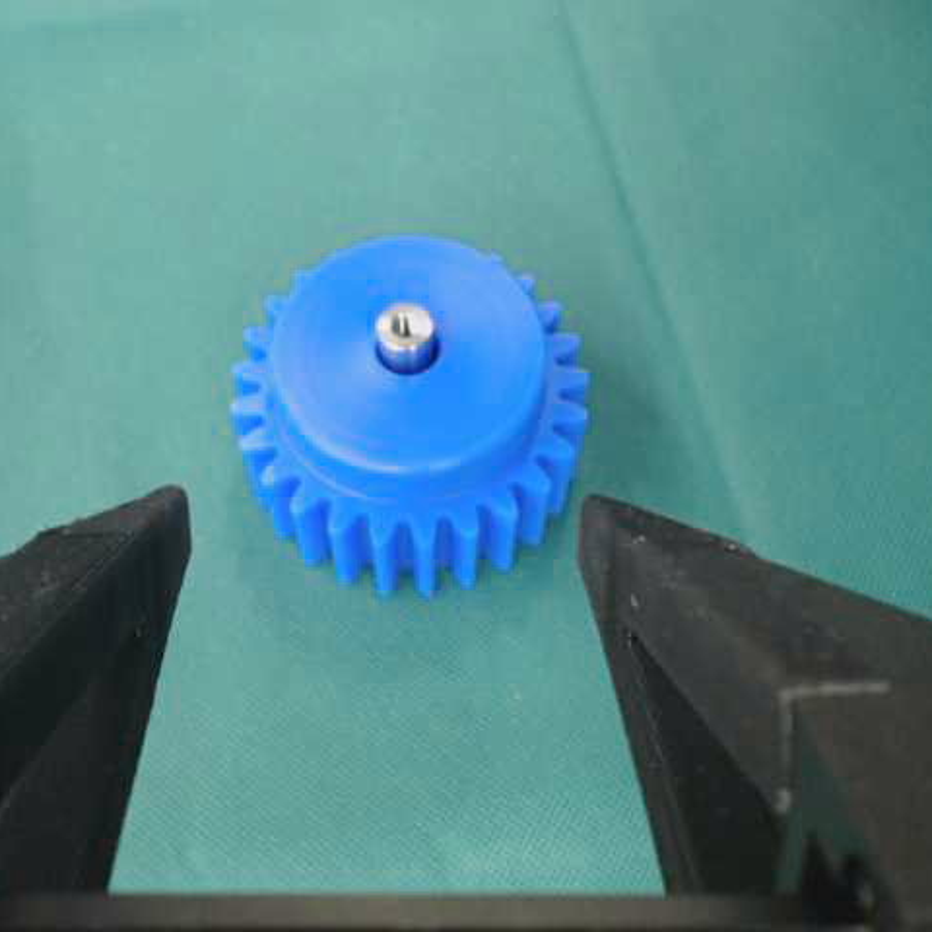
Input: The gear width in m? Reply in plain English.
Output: About 0.078 m, judging by the image.
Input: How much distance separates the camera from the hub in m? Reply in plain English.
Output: 0.266 m from the camera.
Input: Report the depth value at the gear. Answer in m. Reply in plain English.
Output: 0.259 m or so.
